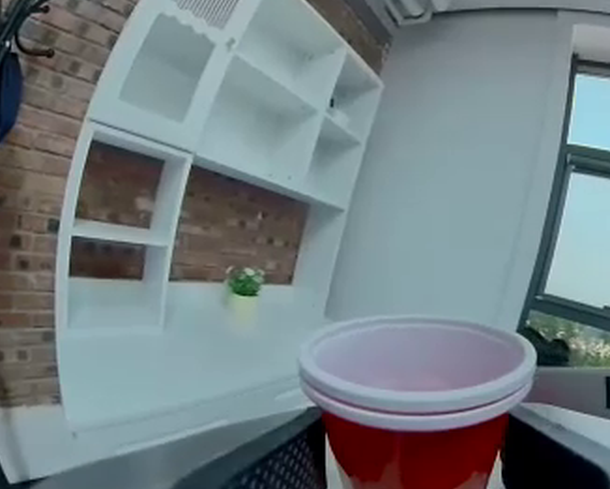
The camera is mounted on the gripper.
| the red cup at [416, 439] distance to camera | 6.6cm. |
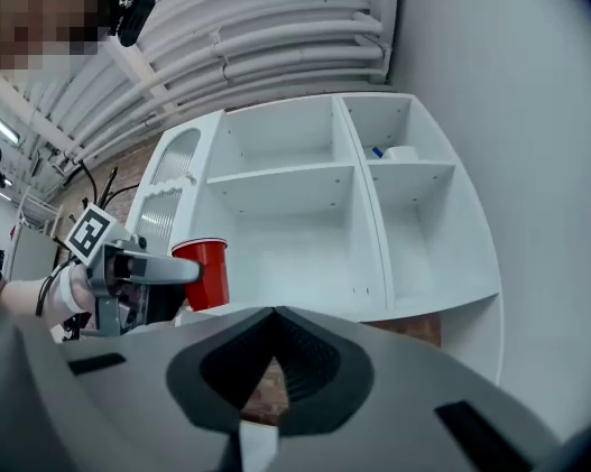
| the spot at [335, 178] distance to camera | 41.4cm. |
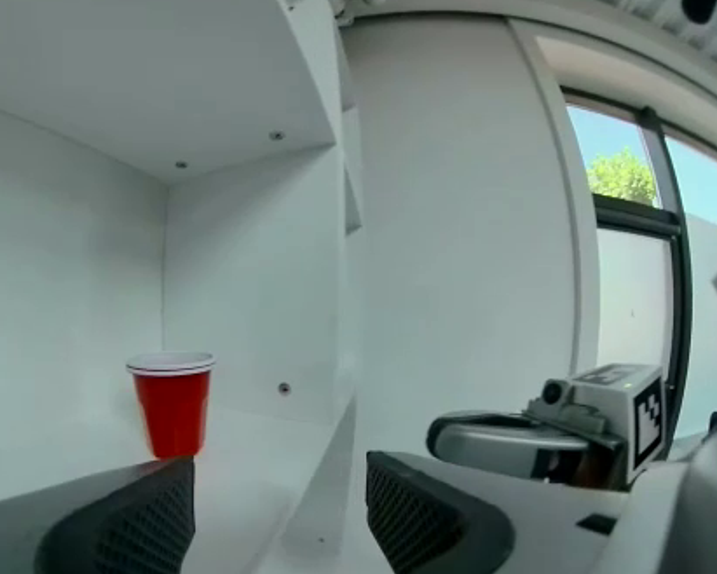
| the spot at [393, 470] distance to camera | 6.9cm. |
